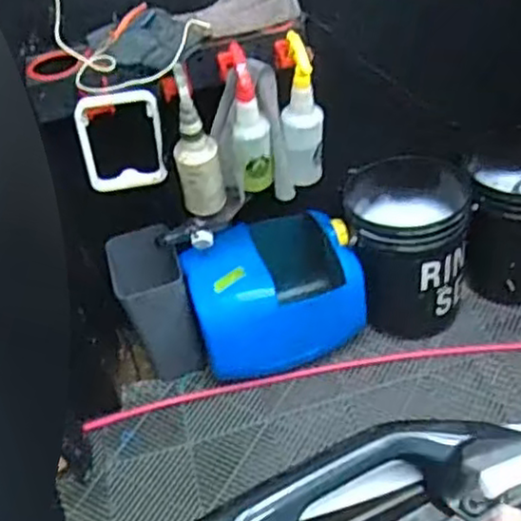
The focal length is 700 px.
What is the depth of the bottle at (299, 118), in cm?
139.0
